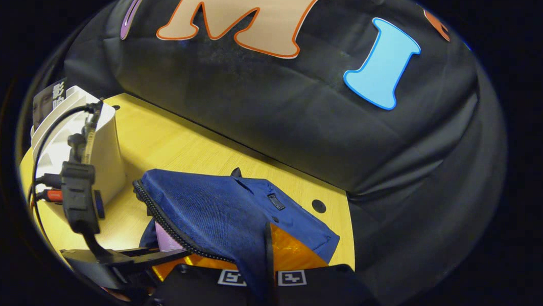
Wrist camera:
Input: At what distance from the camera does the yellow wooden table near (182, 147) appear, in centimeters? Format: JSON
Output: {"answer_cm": 42.2}
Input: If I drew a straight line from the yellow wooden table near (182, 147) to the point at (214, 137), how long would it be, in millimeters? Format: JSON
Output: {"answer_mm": 126}
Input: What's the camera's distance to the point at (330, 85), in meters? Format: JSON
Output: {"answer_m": 0.331}
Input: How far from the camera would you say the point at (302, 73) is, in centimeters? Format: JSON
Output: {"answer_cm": 32.6}
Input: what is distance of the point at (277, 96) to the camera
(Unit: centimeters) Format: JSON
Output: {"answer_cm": 37.6}
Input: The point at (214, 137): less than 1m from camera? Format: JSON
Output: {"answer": true}
